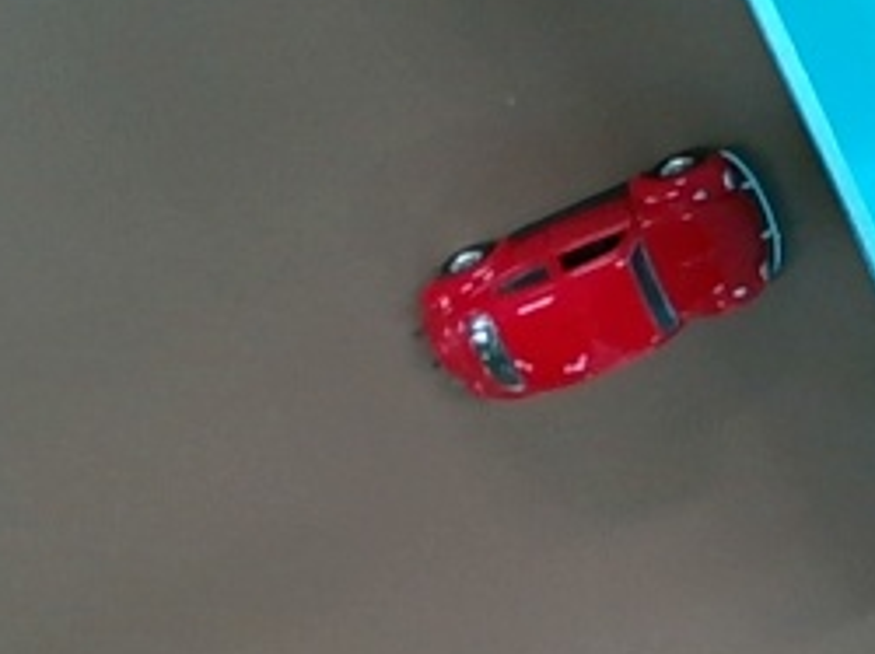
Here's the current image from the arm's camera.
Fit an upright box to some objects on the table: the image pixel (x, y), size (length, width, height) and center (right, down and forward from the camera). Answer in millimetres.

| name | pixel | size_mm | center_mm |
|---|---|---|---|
| red toy car | [582, 292] | [98, 43, 25] | [45, -14, 372] |

